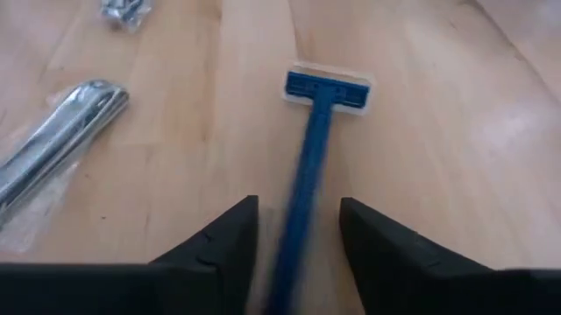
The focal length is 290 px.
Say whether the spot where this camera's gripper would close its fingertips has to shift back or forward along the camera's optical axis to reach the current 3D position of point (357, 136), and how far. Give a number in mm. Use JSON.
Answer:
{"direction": "forward", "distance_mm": 24}

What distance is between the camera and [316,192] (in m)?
0.116

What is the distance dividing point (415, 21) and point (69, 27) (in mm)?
219

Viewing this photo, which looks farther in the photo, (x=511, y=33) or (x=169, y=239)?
(x=511, y=33)

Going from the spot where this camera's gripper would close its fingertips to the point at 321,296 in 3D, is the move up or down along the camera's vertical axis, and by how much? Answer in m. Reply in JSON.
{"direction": "down", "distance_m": 0.028}

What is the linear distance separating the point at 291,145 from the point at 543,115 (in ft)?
0.433

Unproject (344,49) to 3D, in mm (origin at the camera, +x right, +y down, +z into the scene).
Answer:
(40, -65, 168)

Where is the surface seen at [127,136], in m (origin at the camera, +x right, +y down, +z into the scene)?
(-0.069, -0.010, 0.130)

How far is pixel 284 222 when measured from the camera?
10.9 centimetres

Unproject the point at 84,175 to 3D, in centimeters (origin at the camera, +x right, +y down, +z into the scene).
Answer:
(-8.1, 0.7, 11.8)

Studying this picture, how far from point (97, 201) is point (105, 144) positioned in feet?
0.093

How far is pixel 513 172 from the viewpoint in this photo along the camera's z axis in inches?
4.92

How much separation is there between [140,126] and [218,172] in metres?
0.046

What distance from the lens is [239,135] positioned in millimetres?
132

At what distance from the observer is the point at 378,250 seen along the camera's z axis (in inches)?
2.93

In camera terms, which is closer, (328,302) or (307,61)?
(328,302)

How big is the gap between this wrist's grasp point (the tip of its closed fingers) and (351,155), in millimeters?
35

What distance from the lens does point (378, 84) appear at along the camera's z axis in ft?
0.502

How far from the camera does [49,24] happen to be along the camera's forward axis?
174 mm

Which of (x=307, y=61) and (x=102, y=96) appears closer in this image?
(x=102, y=96)

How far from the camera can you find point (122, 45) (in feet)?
0.540

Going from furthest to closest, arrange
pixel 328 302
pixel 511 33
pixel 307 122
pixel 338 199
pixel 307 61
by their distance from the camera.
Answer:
pixel 511 33 > pixel 307 61 > pixel 307 122 > pixel 338 199 > pixel 328 302

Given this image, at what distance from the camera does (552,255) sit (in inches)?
4.16

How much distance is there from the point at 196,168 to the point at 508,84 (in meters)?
0.172

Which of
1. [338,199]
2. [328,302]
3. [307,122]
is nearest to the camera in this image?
[328,302]

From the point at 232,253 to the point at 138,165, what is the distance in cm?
7.4

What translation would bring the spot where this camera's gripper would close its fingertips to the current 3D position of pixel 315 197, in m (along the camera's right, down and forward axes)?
(0.004, -0.003, 0.006)
